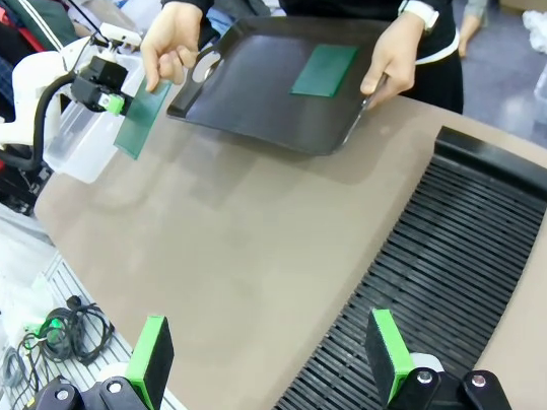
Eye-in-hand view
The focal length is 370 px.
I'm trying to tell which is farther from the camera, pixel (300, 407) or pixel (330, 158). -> Pixel (330, 158)
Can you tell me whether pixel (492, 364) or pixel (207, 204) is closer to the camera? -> Pixel (492, 364)
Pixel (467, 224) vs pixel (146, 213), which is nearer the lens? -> Pixel (467, 224)
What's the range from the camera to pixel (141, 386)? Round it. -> 0.10 meters
